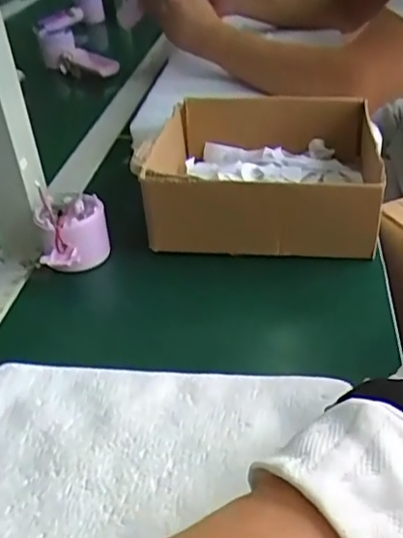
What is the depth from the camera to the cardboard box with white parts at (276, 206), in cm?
59.6
